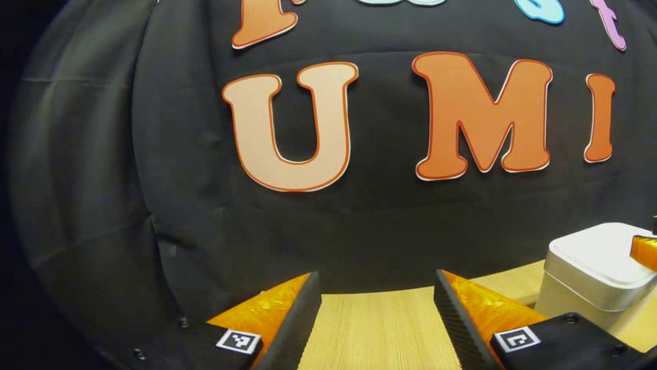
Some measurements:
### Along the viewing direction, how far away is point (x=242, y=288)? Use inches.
Point (x=242, y=288) sits about 27.2 inches away.

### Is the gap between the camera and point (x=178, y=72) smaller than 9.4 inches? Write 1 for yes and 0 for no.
0

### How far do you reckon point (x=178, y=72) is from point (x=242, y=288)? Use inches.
Best guess: 27.4 inches.

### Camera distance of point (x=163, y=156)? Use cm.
Roughly 47.5 centimetres from the viewpoint.

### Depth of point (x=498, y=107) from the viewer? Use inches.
It's about 17.0 inches away.

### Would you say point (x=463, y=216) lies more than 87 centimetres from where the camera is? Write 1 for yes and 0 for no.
0

